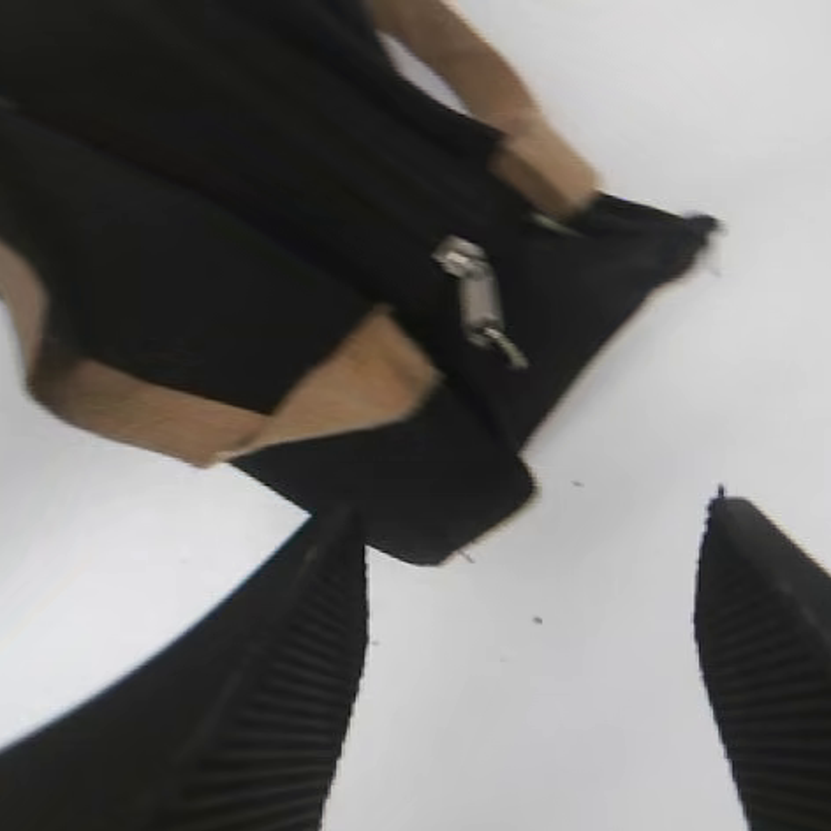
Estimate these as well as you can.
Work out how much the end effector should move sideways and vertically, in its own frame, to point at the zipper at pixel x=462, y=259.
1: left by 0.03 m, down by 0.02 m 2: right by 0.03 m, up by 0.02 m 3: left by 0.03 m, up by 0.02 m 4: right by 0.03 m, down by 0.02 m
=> 1: left by 0.03 m, down by 0.02 m
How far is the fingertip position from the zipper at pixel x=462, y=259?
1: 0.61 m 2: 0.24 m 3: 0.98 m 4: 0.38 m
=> 2: 0.24 m
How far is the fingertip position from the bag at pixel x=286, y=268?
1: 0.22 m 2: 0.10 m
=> 1: 0.22 m
